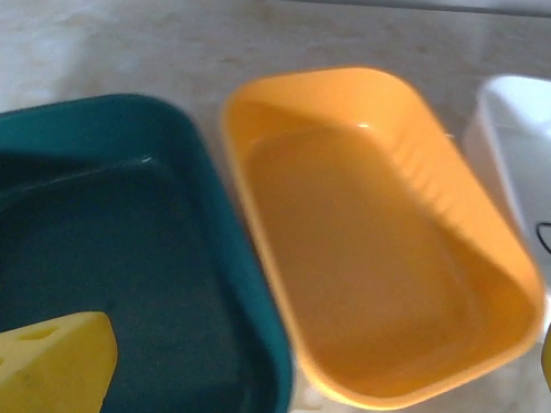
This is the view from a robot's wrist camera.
To reach the teal bin located at (107, 216), does the orange tray located at (406, 288) need to go left or right, judging by the image?
Options: left | right
Answer: left
With respect to the picture, does the teal bin located at (107, 216) head down or up to reach the orange tray located at (406, 288)?
Options: up | down
Answer: down
Does pushing the gripper 17 in ahead make its fingertips undershoot the orange tray located at (406, 288)?
Options: No | Yes
Answer: No
